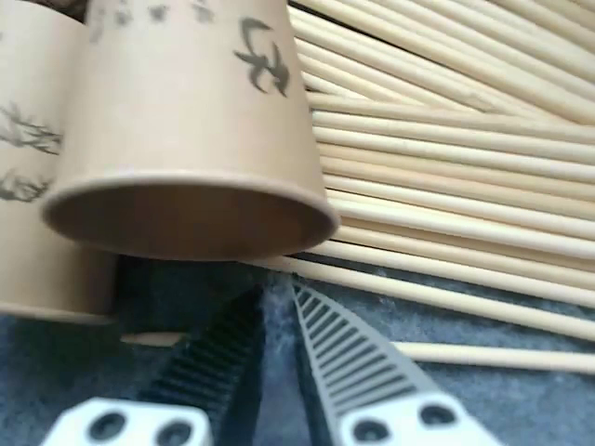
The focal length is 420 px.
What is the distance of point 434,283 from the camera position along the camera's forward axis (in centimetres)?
14.4

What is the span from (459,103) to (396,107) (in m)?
0.022

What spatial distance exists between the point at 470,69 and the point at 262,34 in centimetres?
7.8

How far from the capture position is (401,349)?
0.138 metres

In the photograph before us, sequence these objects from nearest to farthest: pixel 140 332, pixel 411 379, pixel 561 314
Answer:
pixel 411 379 → pixel 561 314 → pixel 140 332

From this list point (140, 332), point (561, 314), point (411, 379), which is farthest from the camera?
point (140, 332)

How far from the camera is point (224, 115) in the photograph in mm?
93

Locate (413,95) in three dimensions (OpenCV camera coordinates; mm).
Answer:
(41, -45, 148)

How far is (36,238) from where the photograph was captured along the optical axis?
118 millimetres

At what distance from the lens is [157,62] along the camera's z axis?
0.312ft

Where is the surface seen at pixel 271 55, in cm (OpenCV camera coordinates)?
(-0.7, -4.3, 10.8)

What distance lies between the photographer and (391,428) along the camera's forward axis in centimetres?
7.0

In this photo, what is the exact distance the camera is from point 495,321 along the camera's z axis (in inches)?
5.46

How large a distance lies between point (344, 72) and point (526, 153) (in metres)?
0.068

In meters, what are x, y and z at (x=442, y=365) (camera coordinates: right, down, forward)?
(0.048, 0.047, 0.138)

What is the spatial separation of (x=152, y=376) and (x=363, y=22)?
0.136 meters

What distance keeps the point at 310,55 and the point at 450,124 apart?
0.182ft

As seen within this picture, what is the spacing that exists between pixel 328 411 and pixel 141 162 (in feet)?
0.200

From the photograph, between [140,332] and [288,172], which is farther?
[140,332]

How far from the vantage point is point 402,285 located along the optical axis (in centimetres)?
14.0

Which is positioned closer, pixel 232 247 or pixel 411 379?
pixel 411 379

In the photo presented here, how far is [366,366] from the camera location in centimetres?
9.0

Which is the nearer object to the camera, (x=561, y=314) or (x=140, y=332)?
(x=561, y=314)
